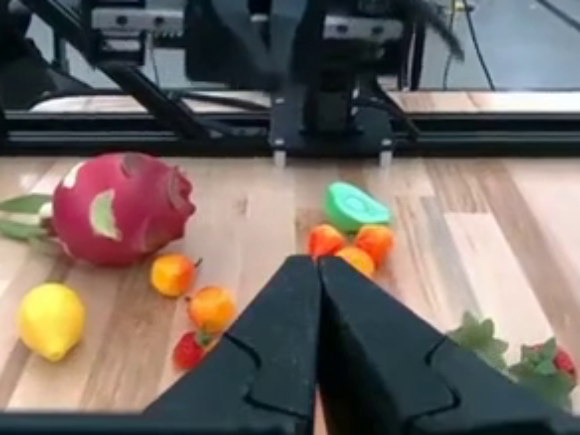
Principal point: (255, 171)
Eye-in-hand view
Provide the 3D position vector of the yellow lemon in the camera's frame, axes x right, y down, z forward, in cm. (-13.2, 9.3, 41.3)
